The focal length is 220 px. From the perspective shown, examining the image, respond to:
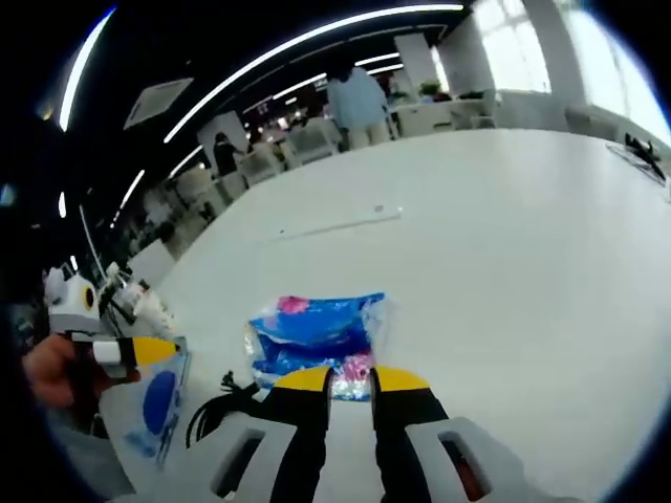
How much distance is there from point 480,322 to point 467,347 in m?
0.03

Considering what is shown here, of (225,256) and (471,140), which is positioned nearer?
(225,256)

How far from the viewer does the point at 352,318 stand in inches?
6.99

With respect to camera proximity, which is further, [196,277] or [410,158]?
[410,158]

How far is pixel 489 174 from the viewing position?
0.35 metres

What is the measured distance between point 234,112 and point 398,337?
4655 mm

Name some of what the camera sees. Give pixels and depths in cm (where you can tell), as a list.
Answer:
- black cable (215, 409)
- blue snack packet (315, 330): 19.4 cm
- tissue pack (157, 403)

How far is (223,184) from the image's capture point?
286.1 centimetres

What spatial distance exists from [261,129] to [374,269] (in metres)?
3.27

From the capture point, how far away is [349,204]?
42.3 cm

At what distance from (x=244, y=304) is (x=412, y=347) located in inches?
9.51

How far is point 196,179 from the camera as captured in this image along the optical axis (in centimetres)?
342.7

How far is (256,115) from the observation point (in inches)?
103.33

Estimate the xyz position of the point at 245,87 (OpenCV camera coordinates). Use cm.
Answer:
(-183.2, -323.2, 284.6)

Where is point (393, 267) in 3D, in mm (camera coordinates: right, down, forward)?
(57, 7, 254)

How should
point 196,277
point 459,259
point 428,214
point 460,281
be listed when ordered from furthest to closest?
point 196,277, point 428,214, point 459,259, point 460,281

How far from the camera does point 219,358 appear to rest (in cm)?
23.2

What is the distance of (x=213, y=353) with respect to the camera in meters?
0.24
